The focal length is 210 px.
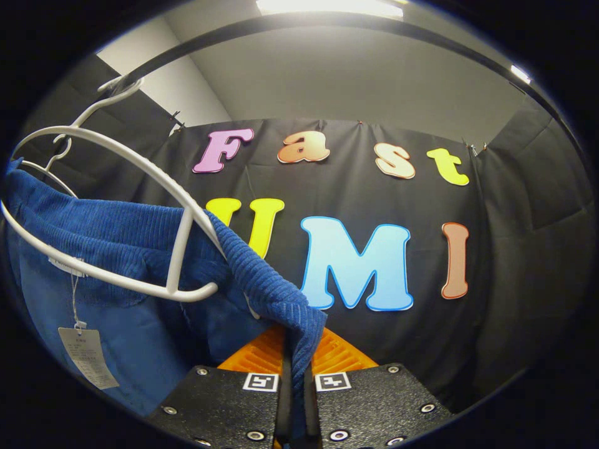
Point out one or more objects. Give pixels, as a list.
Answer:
- paper tag (87,357)
- white hanger (160,176)
- blue garment (102,237)

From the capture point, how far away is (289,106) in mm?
2006

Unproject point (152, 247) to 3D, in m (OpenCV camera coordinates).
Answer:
(-0.116, 0.020, 0.126)

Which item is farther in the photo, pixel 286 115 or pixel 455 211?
pixel 286 115

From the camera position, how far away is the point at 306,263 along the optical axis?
1.836ft

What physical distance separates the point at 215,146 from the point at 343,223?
0.756m

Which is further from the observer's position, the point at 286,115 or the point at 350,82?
the point at 286,115

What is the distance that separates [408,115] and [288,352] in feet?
8.395

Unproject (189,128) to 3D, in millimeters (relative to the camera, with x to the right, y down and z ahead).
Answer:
(-679, -680, 971)

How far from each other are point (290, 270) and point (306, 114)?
2304 millimetres

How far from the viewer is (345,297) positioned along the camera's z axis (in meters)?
0.492

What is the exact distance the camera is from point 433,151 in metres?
0.752

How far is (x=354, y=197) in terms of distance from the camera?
0.652 m

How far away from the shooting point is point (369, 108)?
1828 millimetres

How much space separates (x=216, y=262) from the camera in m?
0.135

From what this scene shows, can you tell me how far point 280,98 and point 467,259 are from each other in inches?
94.32

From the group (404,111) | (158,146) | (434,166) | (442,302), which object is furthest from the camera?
(404,111)

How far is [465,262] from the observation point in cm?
48.9
